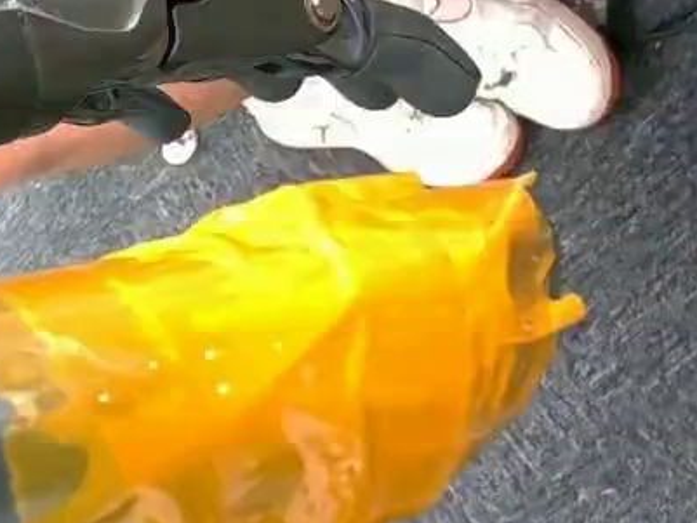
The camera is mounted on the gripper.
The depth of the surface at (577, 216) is 0.602 m.
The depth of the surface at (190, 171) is 0.787 m.
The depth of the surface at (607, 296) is 0.576 m.
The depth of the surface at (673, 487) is 0.523 m.
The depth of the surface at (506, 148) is 0.621 m.
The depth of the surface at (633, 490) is 0.533 m.
